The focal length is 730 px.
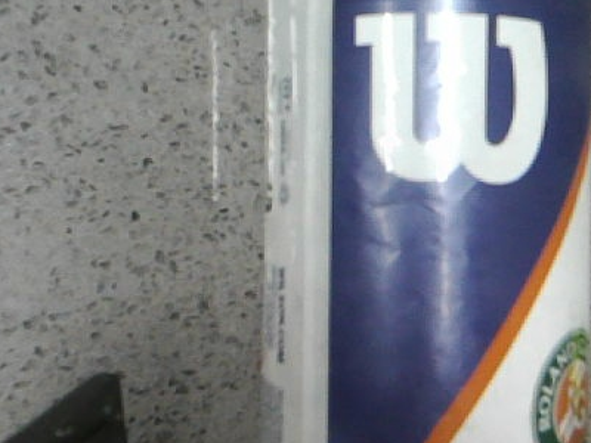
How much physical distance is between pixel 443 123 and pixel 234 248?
0.268 ft

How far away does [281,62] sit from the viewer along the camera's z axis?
139 mm

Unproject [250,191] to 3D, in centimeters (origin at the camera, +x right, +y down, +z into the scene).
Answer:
(-1.2, -0.8, 19.2)

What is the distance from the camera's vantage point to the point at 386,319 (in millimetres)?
128

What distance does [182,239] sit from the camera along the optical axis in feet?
0.613

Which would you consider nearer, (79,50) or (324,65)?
(324,65)

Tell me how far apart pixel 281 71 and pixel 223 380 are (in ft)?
0.288

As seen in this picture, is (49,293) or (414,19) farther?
(49,293)

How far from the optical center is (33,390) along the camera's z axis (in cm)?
17.8

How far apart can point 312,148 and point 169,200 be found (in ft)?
0.209

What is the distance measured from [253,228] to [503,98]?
0.278 ft

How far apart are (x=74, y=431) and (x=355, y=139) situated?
0.212ft

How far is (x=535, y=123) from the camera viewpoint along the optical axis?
12.8 cm

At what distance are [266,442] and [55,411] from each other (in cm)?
5.6

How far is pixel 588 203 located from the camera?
5.43 inches

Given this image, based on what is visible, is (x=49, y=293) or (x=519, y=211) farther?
(x=49, y=293)

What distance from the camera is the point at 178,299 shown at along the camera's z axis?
187mm

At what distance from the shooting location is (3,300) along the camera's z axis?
17.6 centimetres

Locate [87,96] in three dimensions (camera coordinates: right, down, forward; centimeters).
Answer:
(-4.9, -3.0, 18.1)

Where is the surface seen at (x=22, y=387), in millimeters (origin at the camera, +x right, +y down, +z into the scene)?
(-63, 39, 178)

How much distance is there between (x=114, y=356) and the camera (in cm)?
18.3
